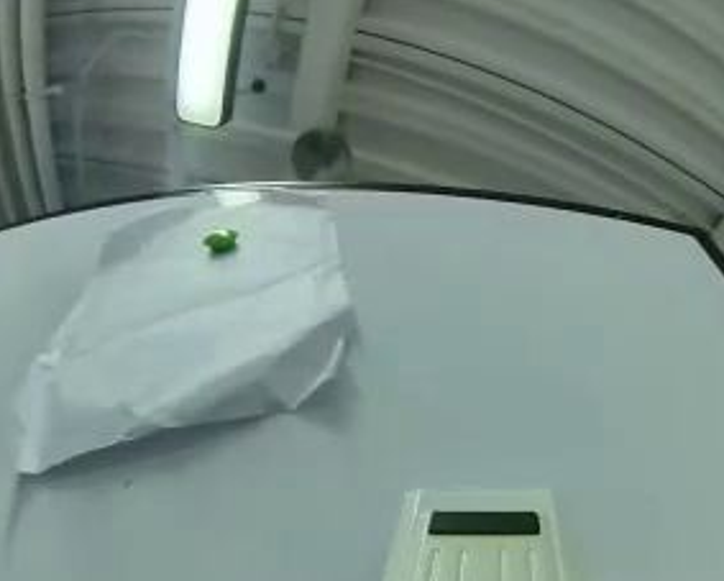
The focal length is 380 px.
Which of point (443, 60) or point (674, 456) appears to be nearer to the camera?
point (674, 456)

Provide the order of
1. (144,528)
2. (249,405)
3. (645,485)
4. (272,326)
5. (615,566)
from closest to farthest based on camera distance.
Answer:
(615,566) → (645,485) → (144,528) → (249,405) → (272,326)

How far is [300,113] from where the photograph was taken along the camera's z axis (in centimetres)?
142.3

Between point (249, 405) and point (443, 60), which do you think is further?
point (443, 60)

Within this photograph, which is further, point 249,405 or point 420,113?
point 420,113

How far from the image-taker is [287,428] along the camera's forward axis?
16.3cm

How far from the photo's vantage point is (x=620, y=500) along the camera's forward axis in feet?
0.350

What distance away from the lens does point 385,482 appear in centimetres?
13.3

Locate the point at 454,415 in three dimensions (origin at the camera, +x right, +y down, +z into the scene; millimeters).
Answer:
(38, 53, 156)

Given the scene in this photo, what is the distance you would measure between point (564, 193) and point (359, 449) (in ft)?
5.246

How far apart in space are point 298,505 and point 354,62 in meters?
1.622

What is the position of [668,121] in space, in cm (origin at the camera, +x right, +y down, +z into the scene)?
(107.0, -72.2, 117.7)

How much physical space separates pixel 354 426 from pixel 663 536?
13.3 cm

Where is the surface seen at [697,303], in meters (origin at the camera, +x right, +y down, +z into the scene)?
(0.235, -0.006, 0.214)

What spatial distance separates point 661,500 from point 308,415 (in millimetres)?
154

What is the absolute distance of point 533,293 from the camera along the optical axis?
9.20 inches

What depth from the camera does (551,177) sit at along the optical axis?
4.739 ft

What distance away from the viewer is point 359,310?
22.9 cm

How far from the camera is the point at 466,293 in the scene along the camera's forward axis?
0.237 metres

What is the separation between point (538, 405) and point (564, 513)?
0.054 metres

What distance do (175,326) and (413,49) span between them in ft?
4.840

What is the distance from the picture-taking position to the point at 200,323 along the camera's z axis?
23.3 cm

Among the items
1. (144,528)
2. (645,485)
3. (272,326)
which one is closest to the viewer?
(645,485)
